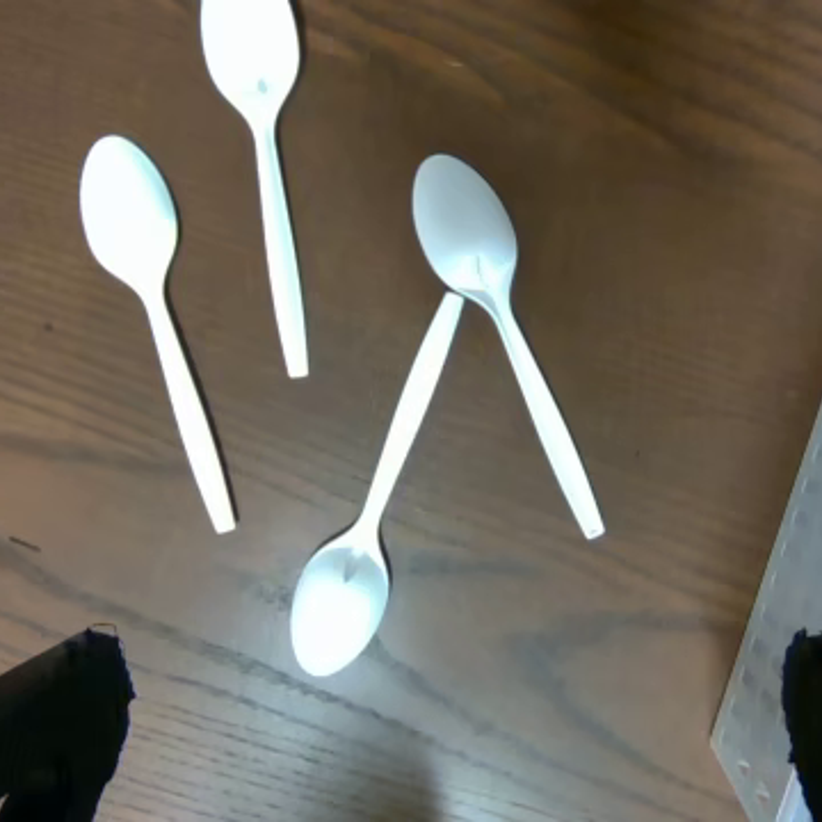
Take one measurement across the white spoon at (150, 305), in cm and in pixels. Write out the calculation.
Physical size ≈ 14.4 cm
Opposite edges: (108, 135), (194, 479)
Size in pixels = √((194 − 108)² + (479 − 135)²) = 355 px
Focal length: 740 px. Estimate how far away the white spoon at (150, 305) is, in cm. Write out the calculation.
Distance = focal length × physical size / size in pixels = 740 × 14.4 / 355 = 30.0 cm
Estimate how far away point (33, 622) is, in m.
0.308
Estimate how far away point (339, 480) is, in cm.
30.6
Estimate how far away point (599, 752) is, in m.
0.311
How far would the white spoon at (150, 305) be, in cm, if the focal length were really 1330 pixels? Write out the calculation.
Distance = focal length × physical size / size in pixels = 1330 × 14.4 / 355 = 53.9 cm
